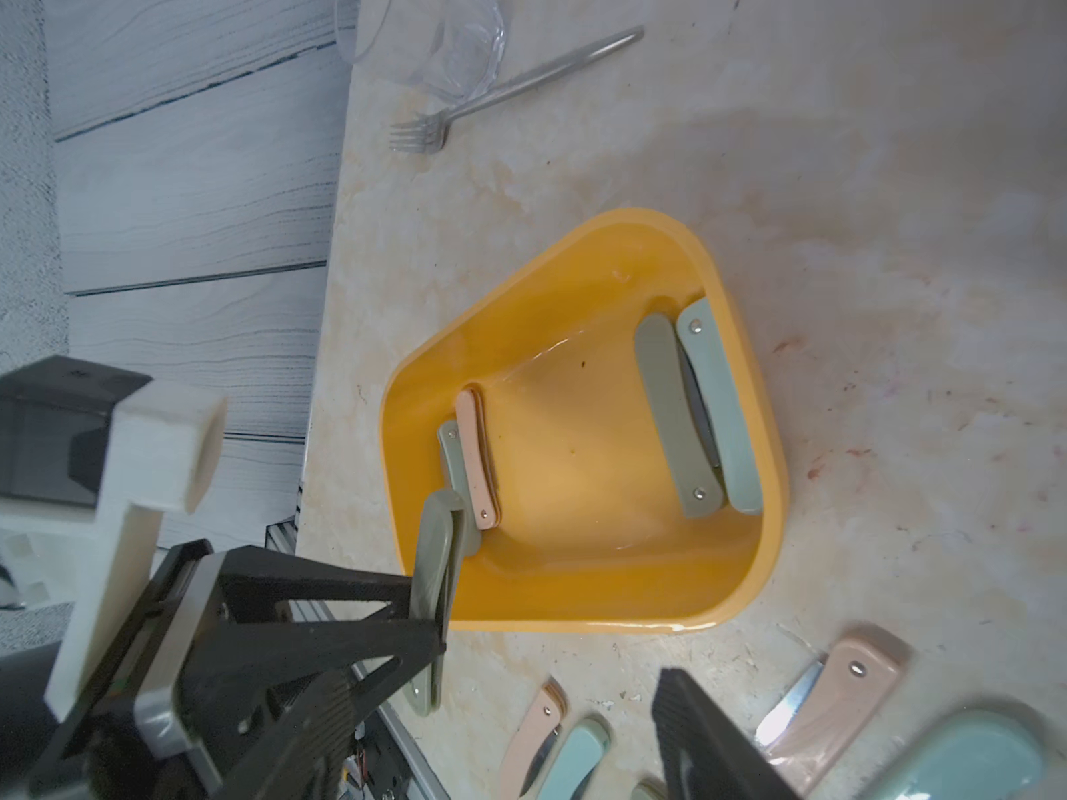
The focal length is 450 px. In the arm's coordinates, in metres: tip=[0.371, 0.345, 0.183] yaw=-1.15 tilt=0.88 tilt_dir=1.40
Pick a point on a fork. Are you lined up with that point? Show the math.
Fork: at (529, 83)
Where the gripper would land, going straight down: (760, 534)
Offset right in the picture ≈ -0.140 m
Offset up in the picture ≈ 0.259 m
Picture right, in the arm's axes = (cos(yaw), sin(yaw)) = (cos(-1.15), sin(-1.15)) = (0.408, -0.913)
Picture up, in the arm's axes = (-sin(yaw), cos(yaw)) = (0.913, 0.408)
Move = offset right · picture right + offset up · picture up = -0.140 · (0.408, -0.913) + 0.259 · (0.913, 0.408) = (0.179, 0.233) m
New position = tip + move = (0.371, 0.345) + (0.179, 0.233) = (0.550, 0.578) m
Length of the move = √(0.179² + 0.233²) = 0.294 m
Lined up (within 0.02 m)? 0.294 ≥ 0.02, so no
